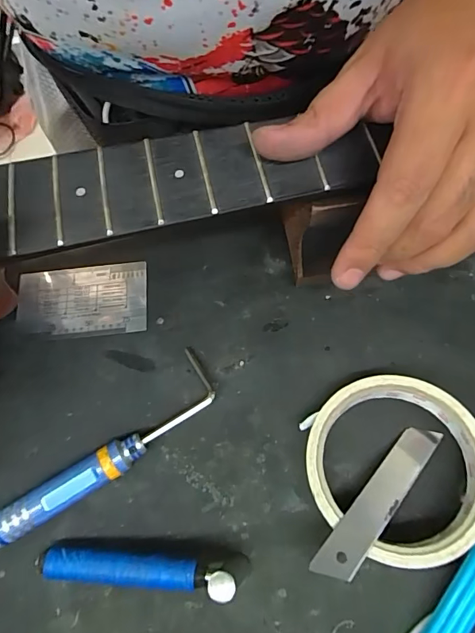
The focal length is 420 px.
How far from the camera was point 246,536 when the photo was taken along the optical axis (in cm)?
23.3

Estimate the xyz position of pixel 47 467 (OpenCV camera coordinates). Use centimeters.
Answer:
(-11.3, 9.0, 25.2)

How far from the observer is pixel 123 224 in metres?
0.18

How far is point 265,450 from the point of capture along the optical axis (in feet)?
0.82

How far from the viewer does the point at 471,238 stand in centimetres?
17.2

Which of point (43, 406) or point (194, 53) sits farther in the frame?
point (43, 406)

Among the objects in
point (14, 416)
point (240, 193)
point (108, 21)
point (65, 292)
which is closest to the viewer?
point (240, 193)

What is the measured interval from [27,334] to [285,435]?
18.2 centimetres

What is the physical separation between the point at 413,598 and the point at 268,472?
93mm

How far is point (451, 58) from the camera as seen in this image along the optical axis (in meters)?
0.15

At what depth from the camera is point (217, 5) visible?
20.5cm

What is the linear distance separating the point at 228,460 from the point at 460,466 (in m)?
0.13

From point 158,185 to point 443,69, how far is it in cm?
12.0

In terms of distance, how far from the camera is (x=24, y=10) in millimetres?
234

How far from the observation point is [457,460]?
0.769ft

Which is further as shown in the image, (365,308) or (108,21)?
(365,308)

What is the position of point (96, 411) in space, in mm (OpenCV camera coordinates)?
(-88, 59, 264)

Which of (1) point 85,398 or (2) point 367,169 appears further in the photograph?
(1) point 85,398

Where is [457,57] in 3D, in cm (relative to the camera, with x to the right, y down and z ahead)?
(7.7, -9.1, 14.6)

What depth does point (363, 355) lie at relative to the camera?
0.870 ft

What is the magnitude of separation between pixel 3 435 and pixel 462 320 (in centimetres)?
29.7

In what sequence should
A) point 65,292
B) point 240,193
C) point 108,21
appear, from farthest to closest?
point 65,292 → point 108,21 → point 240,193

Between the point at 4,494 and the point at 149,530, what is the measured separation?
0.09m
